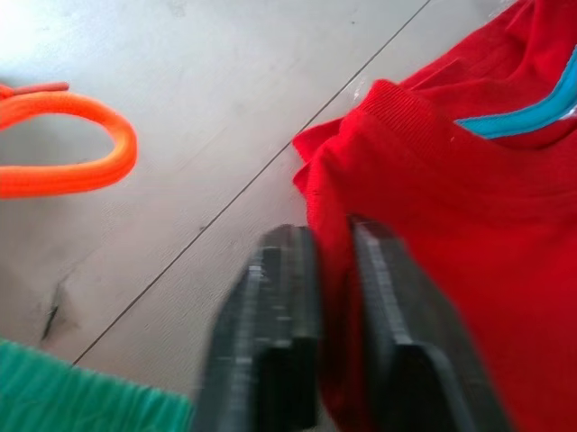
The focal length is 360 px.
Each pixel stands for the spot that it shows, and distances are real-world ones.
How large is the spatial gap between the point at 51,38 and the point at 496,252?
0.167 m

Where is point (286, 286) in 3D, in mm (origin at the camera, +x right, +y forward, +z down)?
(-1, 63, 13)

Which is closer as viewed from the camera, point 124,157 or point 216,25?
point 124,157

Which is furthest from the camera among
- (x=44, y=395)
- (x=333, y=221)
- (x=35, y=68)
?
(x=35, y=68)

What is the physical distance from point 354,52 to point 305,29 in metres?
0.023

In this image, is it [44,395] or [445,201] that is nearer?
[44,395]

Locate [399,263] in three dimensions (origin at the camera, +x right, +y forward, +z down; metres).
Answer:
(0.021, 0.069, 0.010)

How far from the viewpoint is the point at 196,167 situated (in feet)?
0.368

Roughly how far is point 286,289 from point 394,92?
7.4cm

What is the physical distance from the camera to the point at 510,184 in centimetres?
11.2

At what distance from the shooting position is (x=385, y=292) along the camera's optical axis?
6.2 centimetres

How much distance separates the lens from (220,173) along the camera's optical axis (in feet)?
0.369

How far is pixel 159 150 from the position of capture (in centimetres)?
11.3

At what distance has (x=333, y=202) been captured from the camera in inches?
3.56

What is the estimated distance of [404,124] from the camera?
102mm

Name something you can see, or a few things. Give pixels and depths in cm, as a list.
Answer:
- orange drawstring [63,181]: 7.3 cm

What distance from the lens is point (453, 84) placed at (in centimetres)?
12.9

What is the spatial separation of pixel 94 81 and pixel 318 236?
0.324ft
